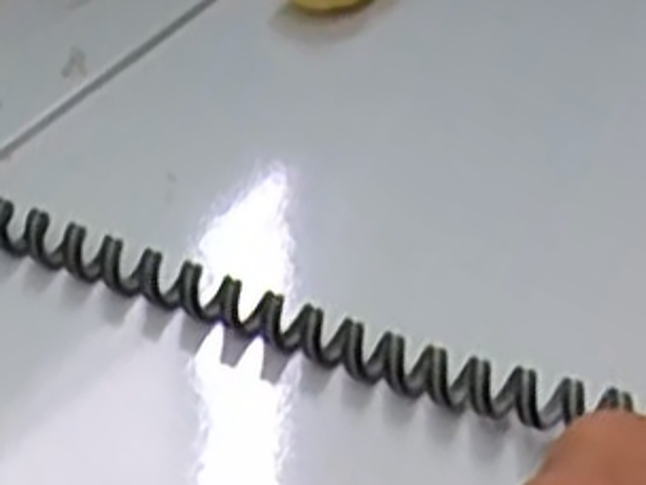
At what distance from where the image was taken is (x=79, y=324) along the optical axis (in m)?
0.374

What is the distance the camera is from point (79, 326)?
1.226ft

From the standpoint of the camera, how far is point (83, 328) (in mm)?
373

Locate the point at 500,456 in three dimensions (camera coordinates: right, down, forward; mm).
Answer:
(44, 53, 339)

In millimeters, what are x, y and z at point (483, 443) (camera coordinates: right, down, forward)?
(40, 50, 340)

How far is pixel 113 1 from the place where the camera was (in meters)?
0.487

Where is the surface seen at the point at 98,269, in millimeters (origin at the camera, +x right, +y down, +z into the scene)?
(-61, 7, 369)

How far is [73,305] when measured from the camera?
0.374m

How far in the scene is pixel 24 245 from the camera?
0.378 m

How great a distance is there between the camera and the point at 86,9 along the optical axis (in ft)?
1.566

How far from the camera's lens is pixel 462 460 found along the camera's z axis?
1.122 ft
